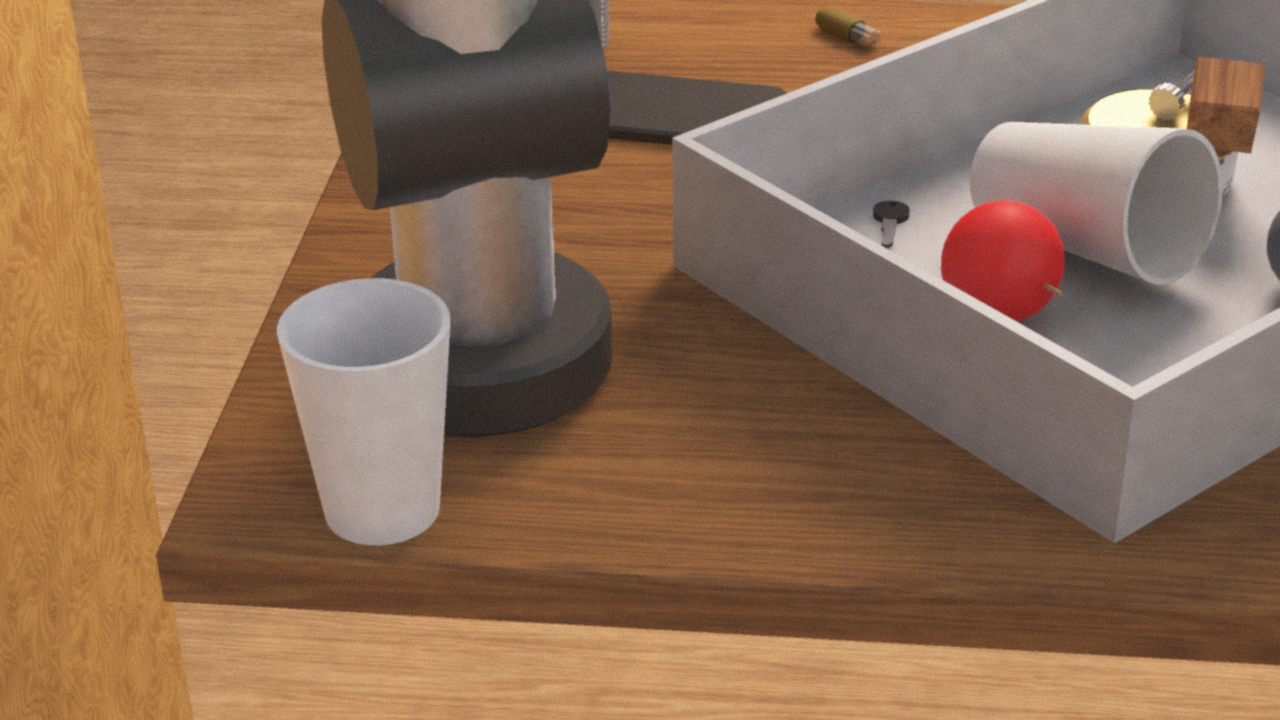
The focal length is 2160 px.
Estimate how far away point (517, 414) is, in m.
0.99
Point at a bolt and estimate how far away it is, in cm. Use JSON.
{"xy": [1170, 98], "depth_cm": 116.2}
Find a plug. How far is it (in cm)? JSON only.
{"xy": [846, 26], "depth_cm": 133.8}
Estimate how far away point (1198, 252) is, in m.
1.08
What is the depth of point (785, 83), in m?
1.30
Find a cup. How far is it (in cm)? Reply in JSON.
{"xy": [1100, 188], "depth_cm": 104.9}
